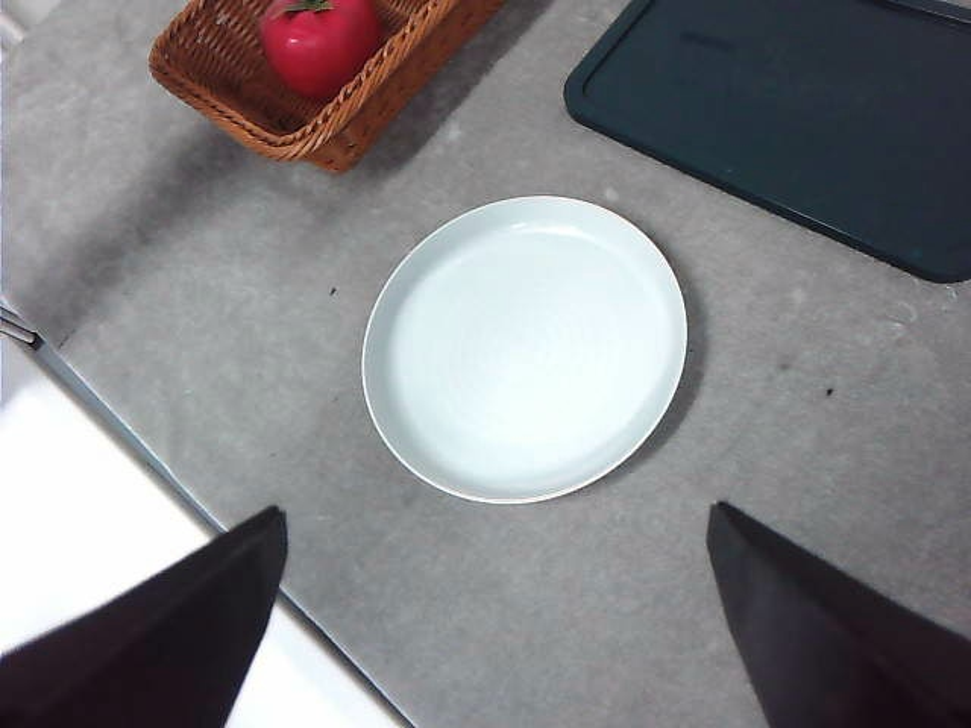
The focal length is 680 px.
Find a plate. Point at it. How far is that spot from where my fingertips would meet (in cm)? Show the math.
Where the fingertips would meet: at (503, 526), depth ~ 12.3 cm
Plate: at (524, 346), depth ~ 39.4 cm
Forward = object depth - fingertip depth = 39.4 - 12.3 = 27.1 cm
Right of the fingertips ~ 1.4 cm
Down from the fingertips ~ -3.9 cm
Distance = sqrt(forward**2 + right**2 + down**2) = sqrt(27.1**2 + 1.4**2 + (-3.9)**2) = 27.4 cm
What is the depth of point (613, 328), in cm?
38.2
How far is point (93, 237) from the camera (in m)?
0.533
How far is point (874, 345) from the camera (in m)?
0.344
